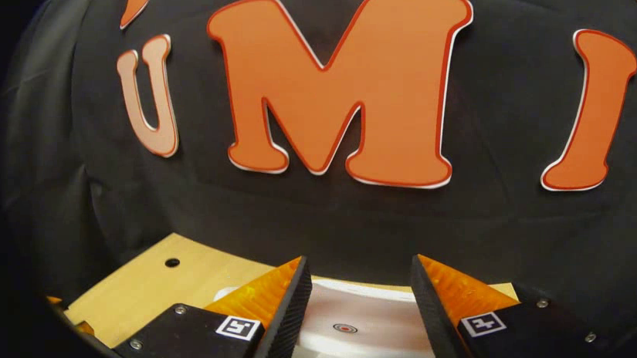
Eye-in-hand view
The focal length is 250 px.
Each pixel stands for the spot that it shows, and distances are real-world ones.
The distance separating the spot at pixel <170, 272> and the spot at pixel <228, 37> is roughly seventy-one centimetres.
Seen from the camera, of the spot at pixel <422, 42> and the spot at pixel <486, 191> the further one is the spot at pixel <486, 191>.
In this image, the spot at pixel <537, 278> is behind the spot at pixel <448, 317> by roughly twenty-eight centimetres.
The camera is separated from the spot at pixel <170, 272> by sixty centimetres.
From the viewpoint of this photo, the spot at pixel <228, 37> is twenty-seven centimetres away.
The straight-line distance between the spot at pixel <537, 278> and the spot at pixel <422, 42> is sixty-one centimetres.
